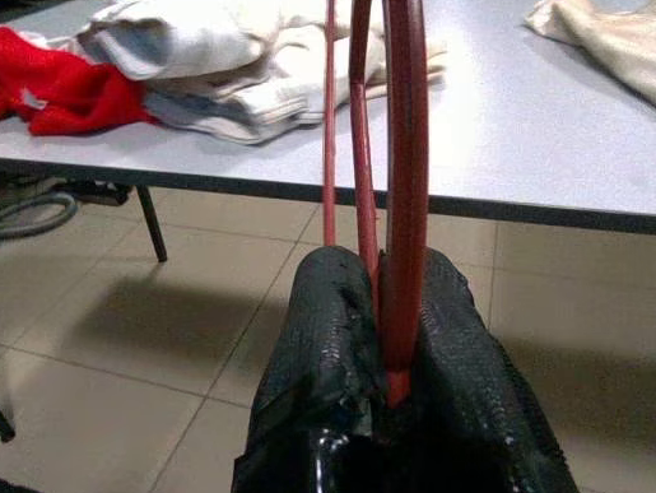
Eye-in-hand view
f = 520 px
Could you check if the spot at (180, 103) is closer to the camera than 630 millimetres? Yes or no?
Yes.
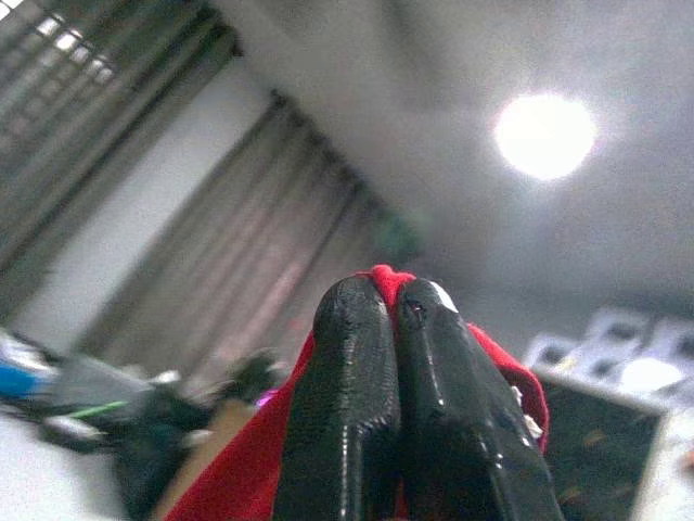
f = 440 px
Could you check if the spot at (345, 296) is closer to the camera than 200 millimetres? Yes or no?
Yes.
